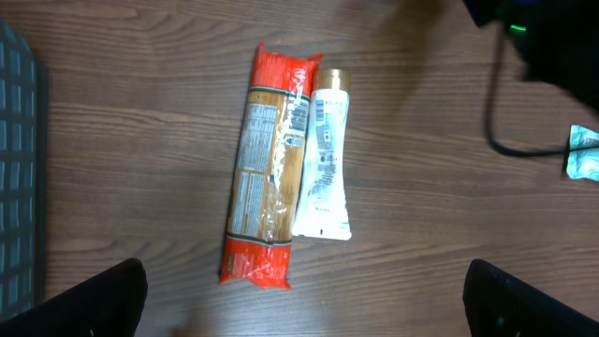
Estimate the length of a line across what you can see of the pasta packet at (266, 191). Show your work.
Real span: about 27.7 cm
Edges: (254, 284), (286, 56)
Apparent span = sqrt((286 - 254)^2 + (284 - 56)^2) = 230 px
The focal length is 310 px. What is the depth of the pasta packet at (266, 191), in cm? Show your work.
Depth = focal length * real span / apparent span = 310 * 27.7 / 230 = 37.3 cm
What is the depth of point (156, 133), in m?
0.38
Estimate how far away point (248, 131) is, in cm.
36.8
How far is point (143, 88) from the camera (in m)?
0.37
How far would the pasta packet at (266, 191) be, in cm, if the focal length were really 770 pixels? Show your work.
Depth = focal length * real span / apparent span = 770 * 27.7 / 230 = 92.7 cm
